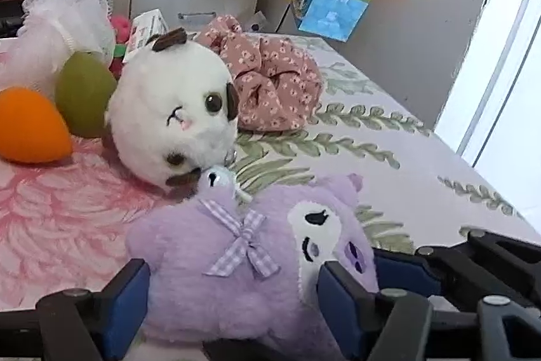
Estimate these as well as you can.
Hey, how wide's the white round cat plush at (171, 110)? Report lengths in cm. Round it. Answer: About 7 centimeters, judging by the image.
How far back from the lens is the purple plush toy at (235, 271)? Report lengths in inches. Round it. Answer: About 6 inches.
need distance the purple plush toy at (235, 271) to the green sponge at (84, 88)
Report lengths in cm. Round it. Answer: approx 16 centimeters
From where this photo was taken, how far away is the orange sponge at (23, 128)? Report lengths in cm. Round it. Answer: Maybe 23 centimeters.
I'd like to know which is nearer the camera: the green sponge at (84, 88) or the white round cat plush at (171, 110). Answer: The white round cat plush, it seems.
